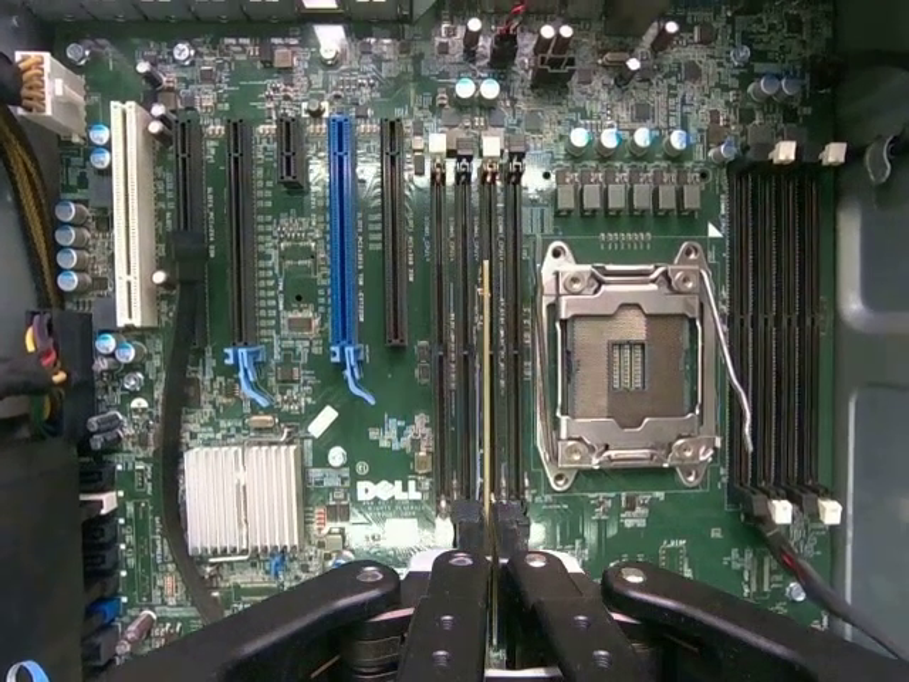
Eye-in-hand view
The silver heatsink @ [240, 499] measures 2 inches across.
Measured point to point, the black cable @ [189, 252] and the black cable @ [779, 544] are 10 inches apart.
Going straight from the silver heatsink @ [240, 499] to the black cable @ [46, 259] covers 5 inches.
